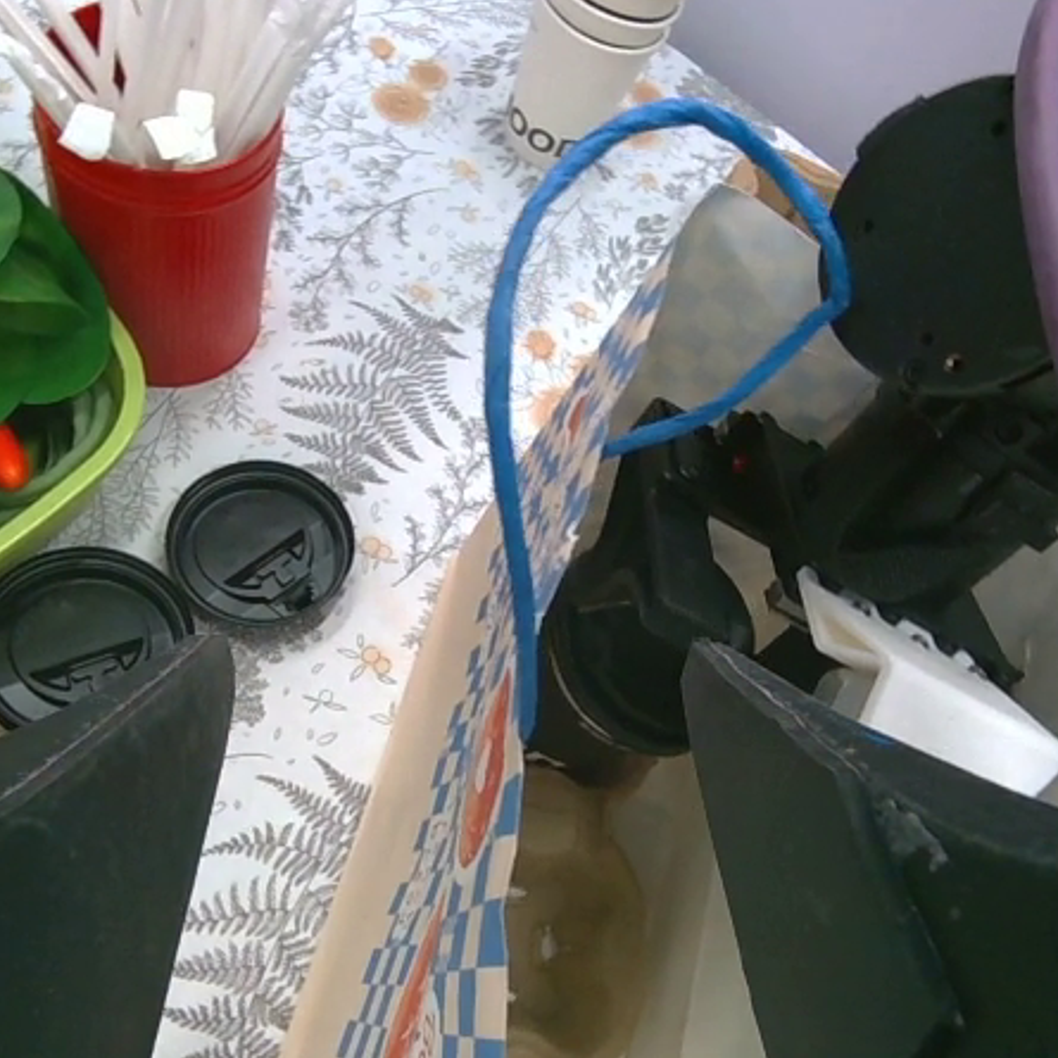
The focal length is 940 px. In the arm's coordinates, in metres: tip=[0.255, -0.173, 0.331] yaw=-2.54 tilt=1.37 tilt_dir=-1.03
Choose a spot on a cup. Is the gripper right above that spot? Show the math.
Cup: pixel (177, 241)
Going straight down, the gripper lands at: (281, 899)
Offset right in the image ≈ -0.081 m
Offset up in the image ≈ 0.255 m
Image right, in the arm's axes = (cos(yaw), sin(yaw)) = (cos(-2.54), sin(-2.54)) = (-0.824, -0.566)
Image up, in the arm's axes = (-sin(yaw), cos(yaw)) = (0.566, -0.824)
Move = offset right × image right + offset up × image up = -0.081 × (-0.824, -0.566) + 0.255 × (0.566, -0.824) = (0.211, -0.164) m
Target = tip + move = (0.255, -0.173) + (0.211, -0.164) = (0.466, -0.337) m
Length of the move = √(0.211² + (-0.164)²) = 0.267 m
Lined up (within 0.02 m)? 0.267 ≥ 0.02, so no
